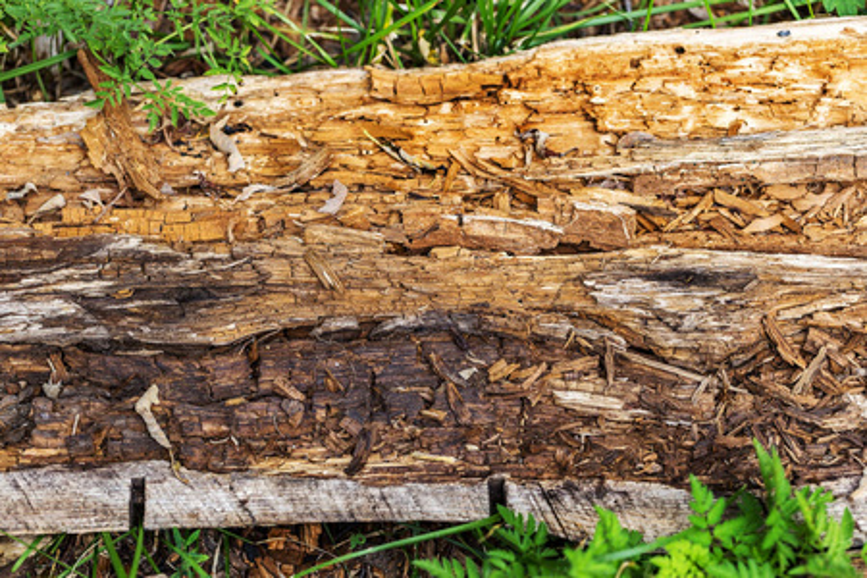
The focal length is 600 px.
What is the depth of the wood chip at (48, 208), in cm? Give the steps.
Edges: (27, 222), (65, 197)
Actual span ≈ 18.5 cm
Span in pixels = √((65 − 27)² + (222 − 197)²) = 45 px
Depth = focal length × actual span / span in pixels = 600 × 18.5 / 45 = 246.7 cm
